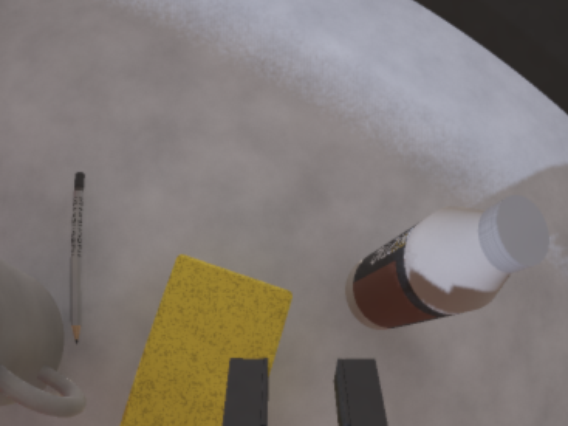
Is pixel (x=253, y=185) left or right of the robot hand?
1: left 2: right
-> 1: left
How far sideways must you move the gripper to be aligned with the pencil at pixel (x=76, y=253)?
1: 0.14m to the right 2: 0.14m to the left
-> 2: 0.14m to the left
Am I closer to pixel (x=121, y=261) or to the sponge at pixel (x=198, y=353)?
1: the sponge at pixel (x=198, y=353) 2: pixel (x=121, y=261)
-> 1: the sponge at pixel (x=198, y=353)
